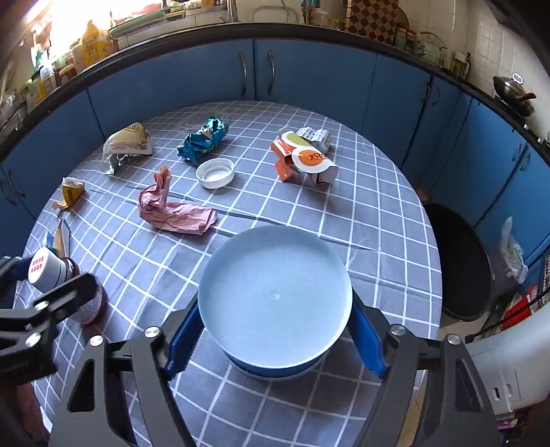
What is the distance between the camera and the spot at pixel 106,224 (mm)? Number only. 180
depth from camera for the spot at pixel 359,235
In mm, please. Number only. 173
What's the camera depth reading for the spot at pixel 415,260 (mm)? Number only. 157
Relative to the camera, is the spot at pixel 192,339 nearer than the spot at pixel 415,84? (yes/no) yes
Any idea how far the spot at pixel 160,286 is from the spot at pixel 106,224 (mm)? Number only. 118
